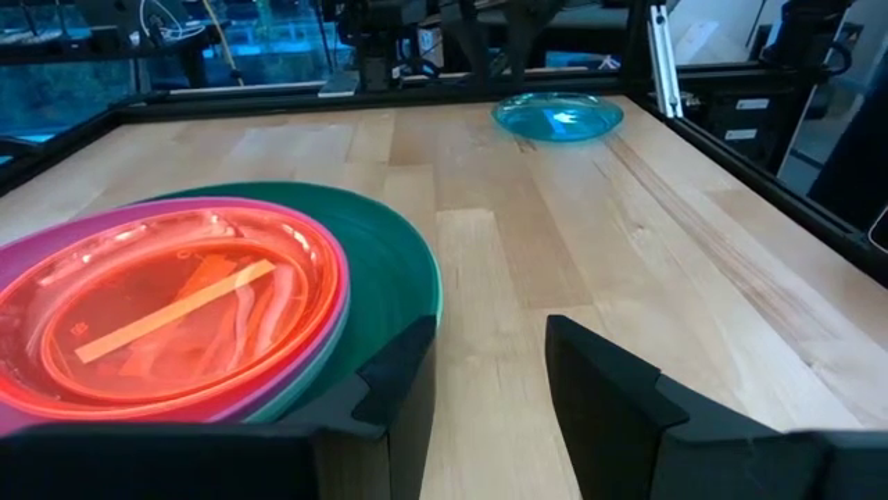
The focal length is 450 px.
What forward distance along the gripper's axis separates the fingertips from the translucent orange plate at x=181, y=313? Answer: I'd say 4 inches.
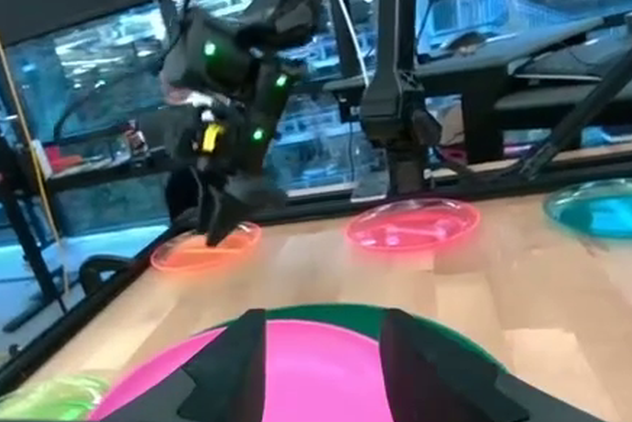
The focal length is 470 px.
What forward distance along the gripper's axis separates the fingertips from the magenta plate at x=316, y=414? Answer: I'd say 5 inches.
